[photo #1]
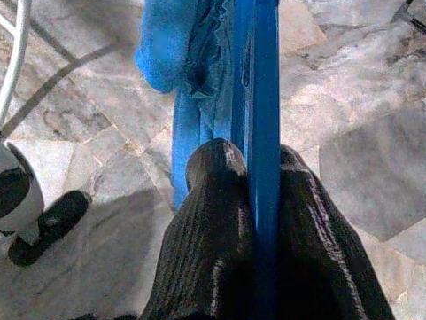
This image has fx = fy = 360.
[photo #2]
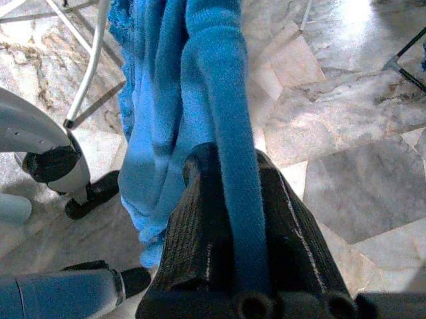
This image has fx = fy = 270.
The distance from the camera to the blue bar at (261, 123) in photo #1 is 7.1 cm.
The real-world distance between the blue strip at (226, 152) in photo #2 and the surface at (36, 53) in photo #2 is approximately 113.2 cm.
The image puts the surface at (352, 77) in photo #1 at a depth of 103.4 cm.
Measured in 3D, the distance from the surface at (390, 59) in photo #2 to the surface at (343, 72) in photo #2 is 20.0 cm.
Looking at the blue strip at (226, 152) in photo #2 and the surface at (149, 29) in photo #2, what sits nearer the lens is the blue strip at (226, 152) in photo #2.
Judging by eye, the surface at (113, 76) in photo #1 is 92.2 cm from the camera.
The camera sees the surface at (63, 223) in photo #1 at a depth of 74.6 cm.
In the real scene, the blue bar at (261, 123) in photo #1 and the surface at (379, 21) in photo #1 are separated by 125.1 cm, point to point.
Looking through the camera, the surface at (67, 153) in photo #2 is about 49.0 cm away.
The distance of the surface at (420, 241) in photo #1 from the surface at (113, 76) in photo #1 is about 88.7 cm.
